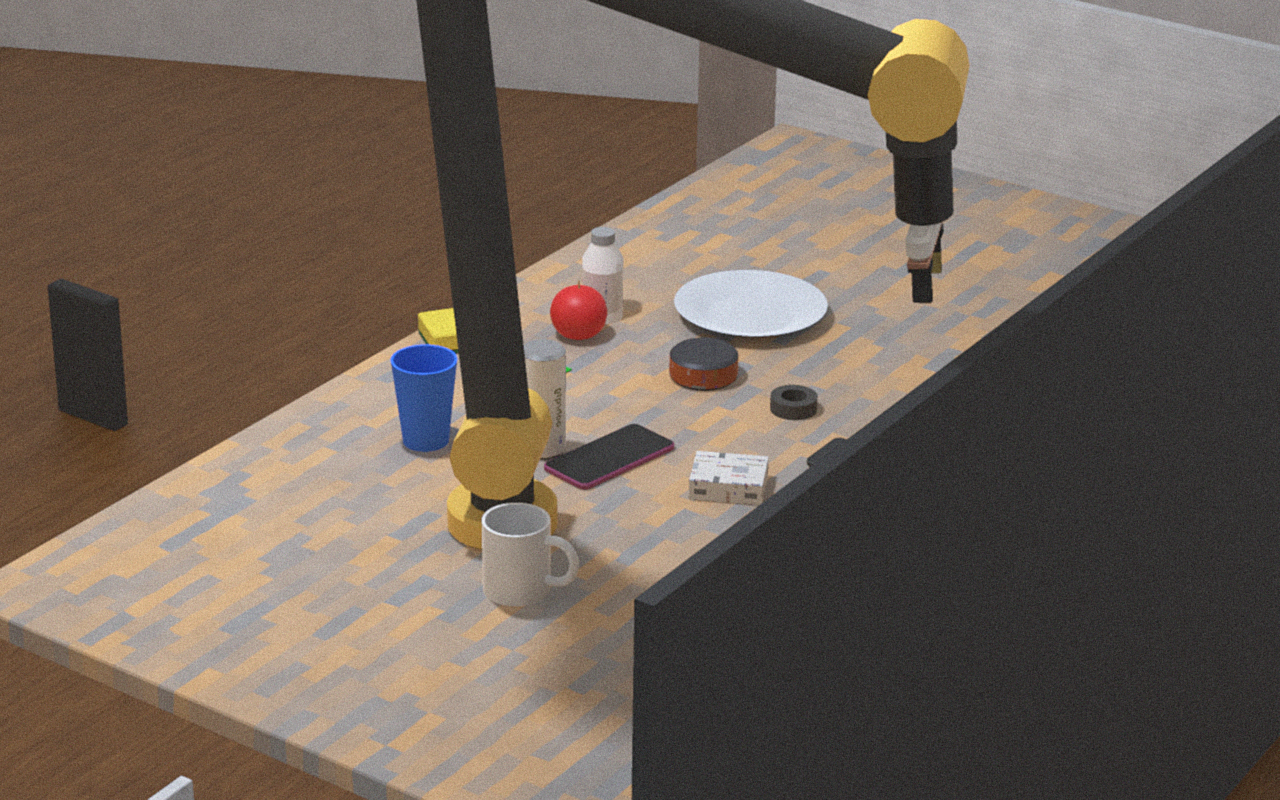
<question>does the can at (x=703, y=364) sit further than 5.4 m away from the lens
True or false?</question>
<answer>False.</answer>
<question>does the spot at pixel (x=905, y=144) sit further than 5 m away from the lens
True or false?</question>
<answer>False.</answer>
<question>does the mug at (x=520, y=555) sit further than 2 m away from the lens
True or false?</question>
<answer>True.</answer>
